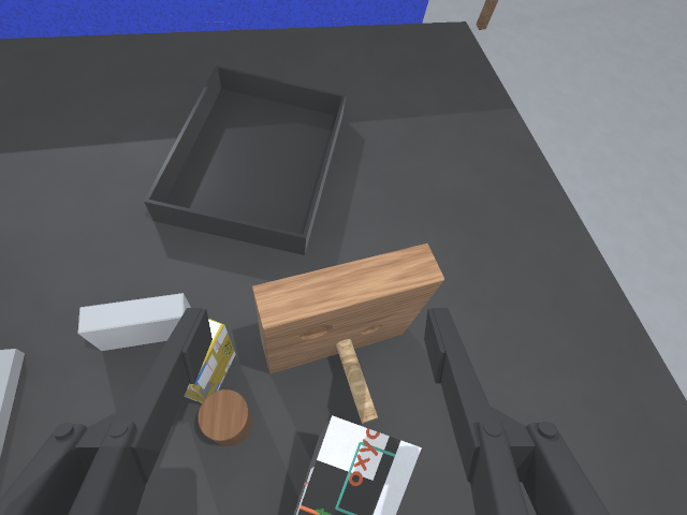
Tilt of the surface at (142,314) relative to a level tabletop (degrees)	0°
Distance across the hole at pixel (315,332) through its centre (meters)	0.02 metres
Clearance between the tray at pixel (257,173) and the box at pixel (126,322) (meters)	0.07 metres
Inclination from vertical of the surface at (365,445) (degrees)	53°
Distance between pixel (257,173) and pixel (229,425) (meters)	0.21 metres
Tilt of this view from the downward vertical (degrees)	29°
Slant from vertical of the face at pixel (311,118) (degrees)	90°
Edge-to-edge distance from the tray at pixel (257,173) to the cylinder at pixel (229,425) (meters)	0.12 metres
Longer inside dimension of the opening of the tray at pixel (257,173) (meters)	0.15 metres
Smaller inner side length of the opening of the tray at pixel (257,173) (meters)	0.12 metres
